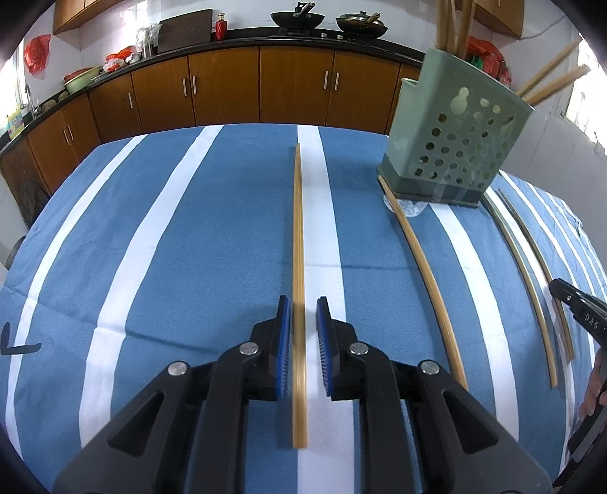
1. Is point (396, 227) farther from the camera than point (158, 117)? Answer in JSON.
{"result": false}
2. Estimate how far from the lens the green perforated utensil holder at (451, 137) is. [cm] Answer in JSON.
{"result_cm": 15.1}
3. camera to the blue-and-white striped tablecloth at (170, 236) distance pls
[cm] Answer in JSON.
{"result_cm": 15.4}
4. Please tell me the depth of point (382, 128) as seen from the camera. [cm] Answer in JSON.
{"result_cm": 123.0}
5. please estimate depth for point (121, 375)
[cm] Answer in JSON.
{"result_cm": 8.8}
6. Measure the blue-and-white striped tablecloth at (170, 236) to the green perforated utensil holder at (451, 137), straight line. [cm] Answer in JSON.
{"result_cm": 23.9}
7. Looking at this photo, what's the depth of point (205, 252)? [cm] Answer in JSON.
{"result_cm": 14.8}
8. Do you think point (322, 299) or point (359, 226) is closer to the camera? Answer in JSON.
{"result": "point (322, 299)"}
